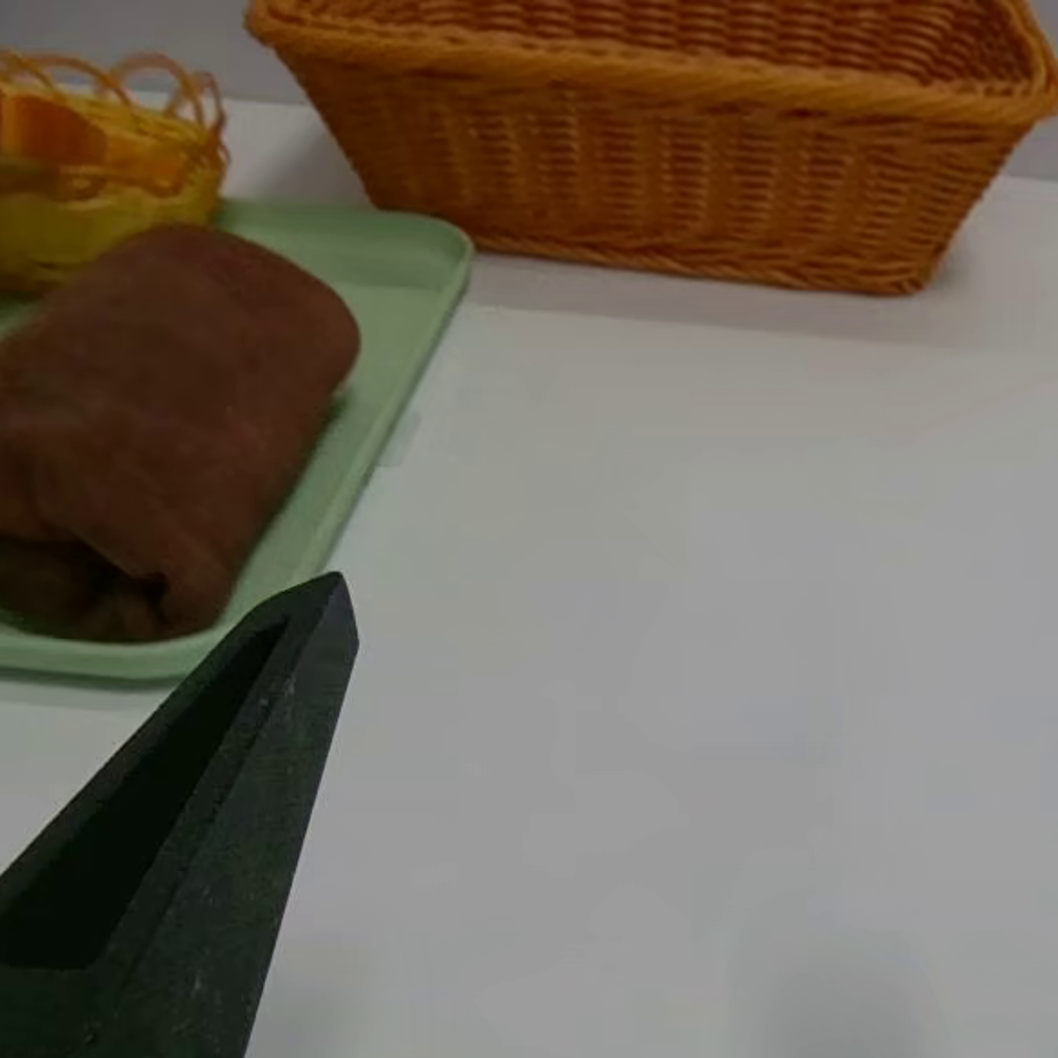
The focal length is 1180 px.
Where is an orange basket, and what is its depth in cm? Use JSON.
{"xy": [703, 138], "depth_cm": 40.9}
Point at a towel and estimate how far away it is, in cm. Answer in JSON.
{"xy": [106, 460], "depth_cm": 25.7}
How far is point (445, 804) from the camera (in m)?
0.255
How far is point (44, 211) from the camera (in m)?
0.368
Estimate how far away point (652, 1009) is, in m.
0.223
